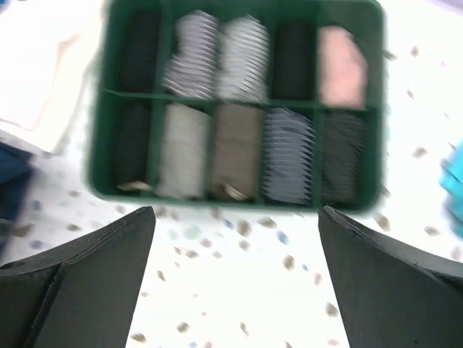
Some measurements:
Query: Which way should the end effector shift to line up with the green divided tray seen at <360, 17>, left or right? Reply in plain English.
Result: The side of the gripper that the green divided tray seen at <360, 17> is on is the right.
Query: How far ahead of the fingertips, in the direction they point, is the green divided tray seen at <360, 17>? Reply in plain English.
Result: The along-axis distance from the fingertips to the green divided tray seen at <360, 17> works out to 0.258 m.
